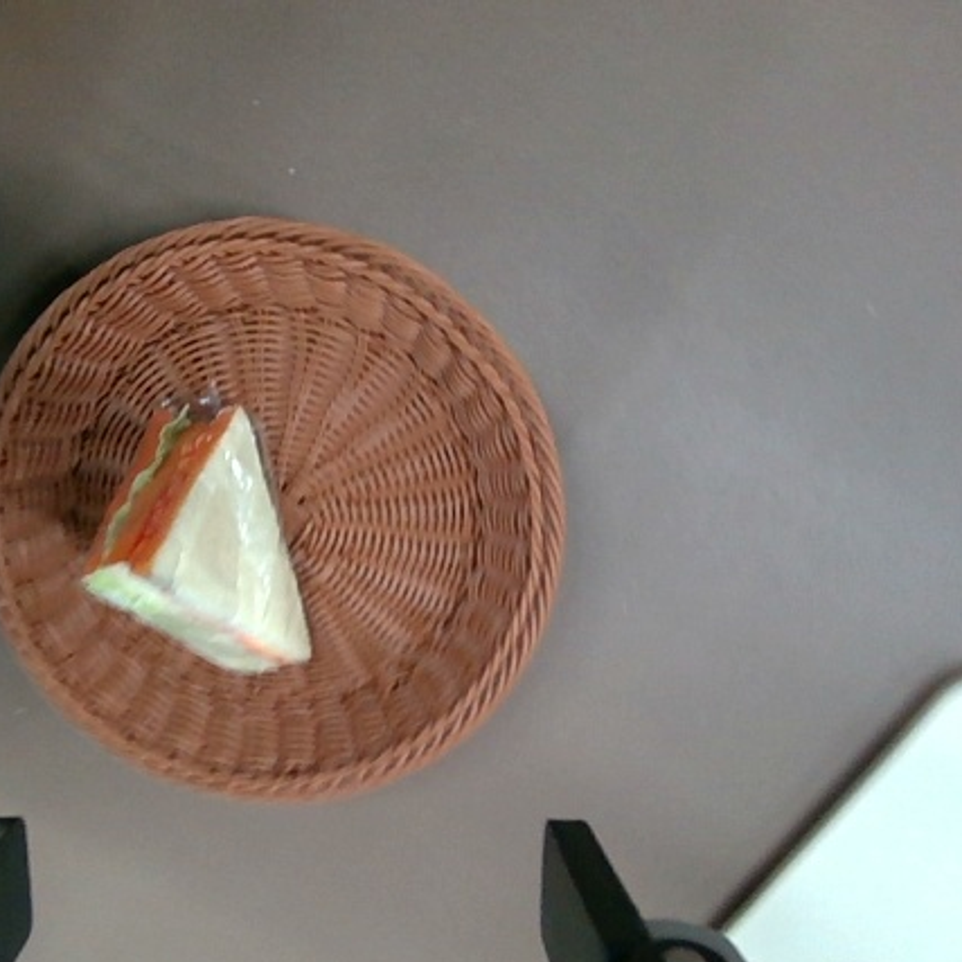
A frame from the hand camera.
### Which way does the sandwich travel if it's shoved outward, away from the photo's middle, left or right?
Left.

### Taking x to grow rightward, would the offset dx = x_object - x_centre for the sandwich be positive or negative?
Negative.

